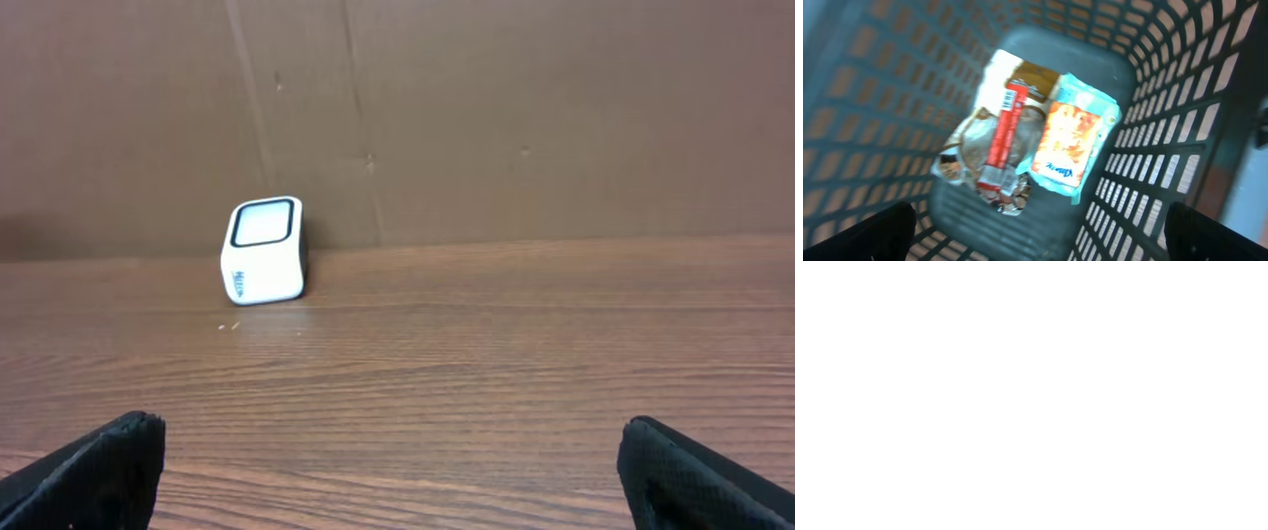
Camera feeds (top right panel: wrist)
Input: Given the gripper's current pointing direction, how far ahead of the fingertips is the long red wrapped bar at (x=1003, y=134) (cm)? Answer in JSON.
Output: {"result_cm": 23.4}
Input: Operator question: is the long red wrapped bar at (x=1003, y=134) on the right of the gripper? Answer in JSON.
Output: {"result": false}
